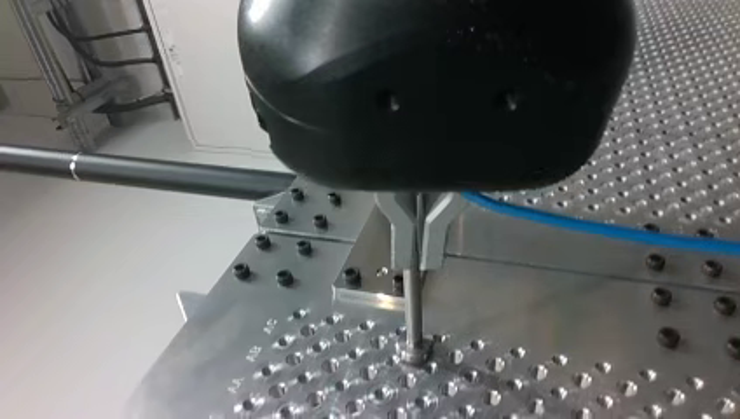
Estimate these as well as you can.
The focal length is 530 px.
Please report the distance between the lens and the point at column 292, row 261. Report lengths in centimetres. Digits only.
34.1

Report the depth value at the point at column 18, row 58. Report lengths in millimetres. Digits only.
1917

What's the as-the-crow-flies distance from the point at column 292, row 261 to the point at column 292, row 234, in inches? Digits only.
1.1

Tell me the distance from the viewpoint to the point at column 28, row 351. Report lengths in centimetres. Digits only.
126.0

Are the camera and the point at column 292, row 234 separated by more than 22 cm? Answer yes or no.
yes

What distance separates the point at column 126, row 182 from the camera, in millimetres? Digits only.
521

